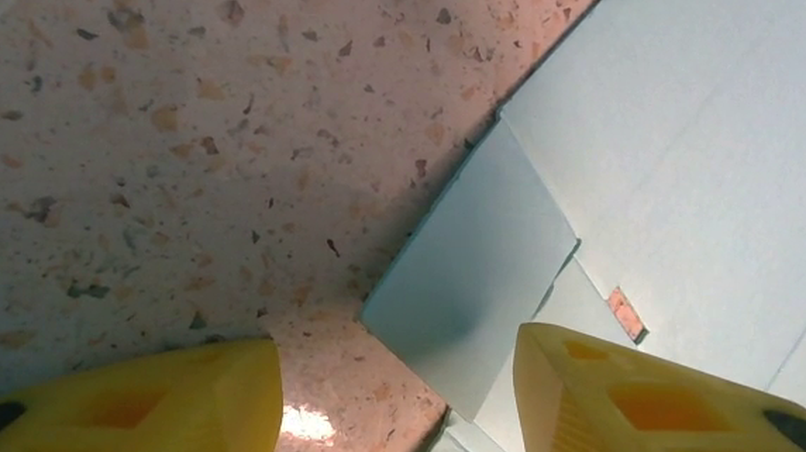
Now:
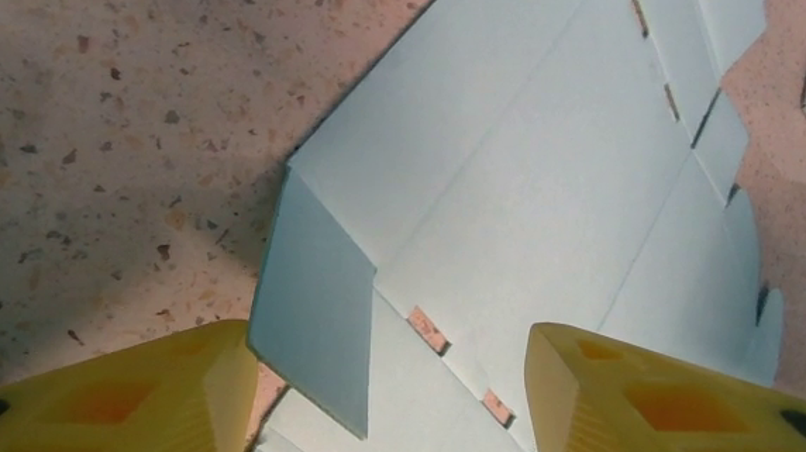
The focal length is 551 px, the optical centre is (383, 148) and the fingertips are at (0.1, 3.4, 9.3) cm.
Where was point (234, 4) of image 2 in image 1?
out of view
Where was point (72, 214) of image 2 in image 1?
[342, 114]
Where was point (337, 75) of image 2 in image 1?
out of view
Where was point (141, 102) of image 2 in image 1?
out of view
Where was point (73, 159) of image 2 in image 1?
[349, 52]
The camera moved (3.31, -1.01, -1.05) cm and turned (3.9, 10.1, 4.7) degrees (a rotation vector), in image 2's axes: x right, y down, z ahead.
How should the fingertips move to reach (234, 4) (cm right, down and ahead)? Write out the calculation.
In image 1: out of view, so can't triangulate
Depth ≈ 11.3 cm
Right of the camera = (x − centre x) × depth / focal length = (234 − 383) × 11.3 / 551 = -3.1 cm
Down from the camera = (y − centre y) × depth / focal length = (4 − 148) × 11.3 / 551 = -3.0 cm
From the fingertips = (right, down, depth) − fingertips = (-3.1, -3.0, 11.3) − (0.1, 3.4, 9.3) = (-3.2, -6.4, 2.0) cm
Between the fingers? no
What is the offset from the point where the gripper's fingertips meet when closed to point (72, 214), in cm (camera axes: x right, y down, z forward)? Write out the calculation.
In image 1: (342, 114)
Lens distortion: small
Without the rotation = (342, 114) rotated by (-3.9, -10.1, -4.7) degrees = (241, 159)
Parallax in x = 241 − 72 = 169 px
Pixels from centre = 241 − 383 = -142 px
Depth = (focal length × move right − pixels from centre × move ahead) / parallax = (551 × 3.31 − (-142) × (-1.05)) / 169 = (1823.81 − 149.1) / 169 = 1674.71 / 169 = 9.9 cm
Right of the camera = (x − centre x) × depth / focal length = (72 − 383) × 9.9 / 551 = -5.6 cm
Down from the camera = (y − centre y) × depth / focal length = (214 − 148) × 9.9 / 551 = 1.2 cm
From the fingertips = (right, down, depth) − fingertips = (-5.6, 1.2, 9.9) − (0.1, 3.4, 9.3) = (-5.7, -2.2, 0.6) cm
Between the fingers? no
